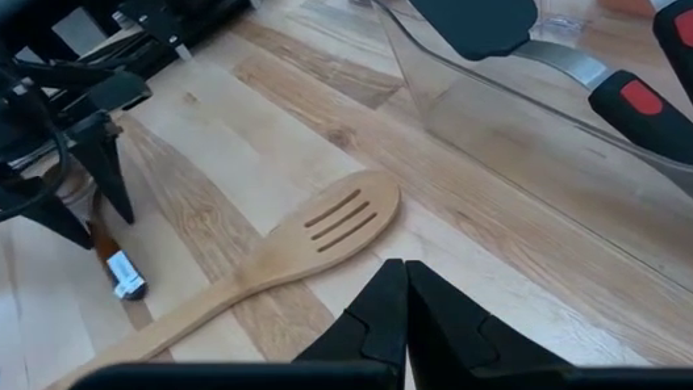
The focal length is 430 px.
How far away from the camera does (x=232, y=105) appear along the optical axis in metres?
0.42

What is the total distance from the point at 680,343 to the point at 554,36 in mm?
240

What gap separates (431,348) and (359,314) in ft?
0.05

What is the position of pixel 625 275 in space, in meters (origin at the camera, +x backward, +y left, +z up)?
(-0.208, -0.140, -0.040)

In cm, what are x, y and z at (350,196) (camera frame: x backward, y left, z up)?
(-29.3, -0.3, -0.1)

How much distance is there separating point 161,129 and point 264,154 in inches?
5.70

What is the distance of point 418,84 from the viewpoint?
0.35 meters

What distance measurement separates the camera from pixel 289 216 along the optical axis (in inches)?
12.03

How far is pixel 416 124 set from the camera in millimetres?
321

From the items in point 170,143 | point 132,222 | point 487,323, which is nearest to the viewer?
point 487,323

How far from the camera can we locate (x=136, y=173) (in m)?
0.40

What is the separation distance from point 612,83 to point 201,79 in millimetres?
394

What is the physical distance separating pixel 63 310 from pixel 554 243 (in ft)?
1.13

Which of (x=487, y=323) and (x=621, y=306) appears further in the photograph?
(x=621, y=306)

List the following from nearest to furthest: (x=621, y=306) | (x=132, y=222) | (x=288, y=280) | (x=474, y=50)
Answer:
(x=621, y=306), (x=474, y=50), (x=288, y=280), (x=132, y=222)

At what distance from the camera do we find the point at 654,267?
0.21m

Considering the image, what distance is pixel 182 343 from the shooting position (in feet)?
0.90

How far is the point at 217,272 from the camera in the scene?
299 mm

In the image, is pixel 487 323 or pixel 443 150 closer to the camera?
pixel 487 323

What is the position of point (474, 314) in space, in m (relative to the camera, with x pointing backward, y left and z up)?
(-0.073, -0.022, -0.021)

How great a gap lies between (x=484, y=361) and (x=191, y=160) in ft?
1.21

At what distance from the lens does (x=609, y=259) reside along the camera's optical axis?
0.21m

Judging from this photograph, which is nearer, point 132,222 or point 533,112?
point 533,112
